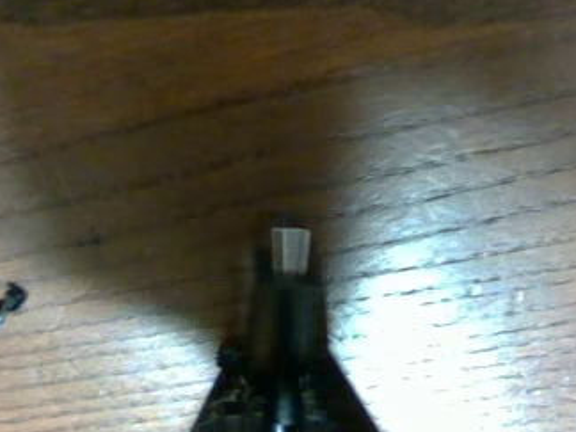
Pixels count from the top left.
pixel (386,93) camera depth - 7.2 cm
true distance pixel (470,242) to pixel (306,112) - 3.1 cm
pixel (157,429) distance to camera - 10.3 cm
pixel (306,112) distance from lens - 7.3 cm
Euclidean pixel (329,93)–pixel (287,415) - 4.6 cm
line length pixel (386,93) to pixel (157,429) - 7.1 cm
